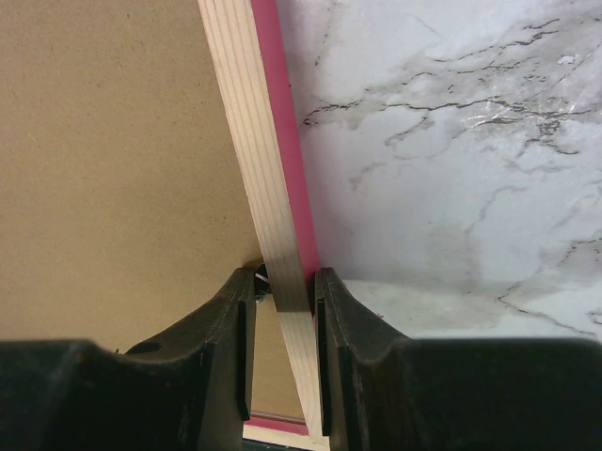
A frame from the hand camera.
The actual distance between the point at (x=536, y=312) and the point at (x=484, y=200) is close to 0.054 m.
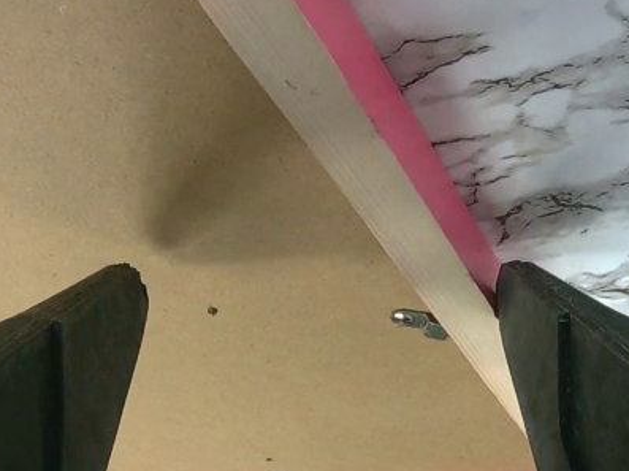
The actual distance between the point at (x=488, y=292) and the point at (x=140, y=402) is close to 0.151 m.
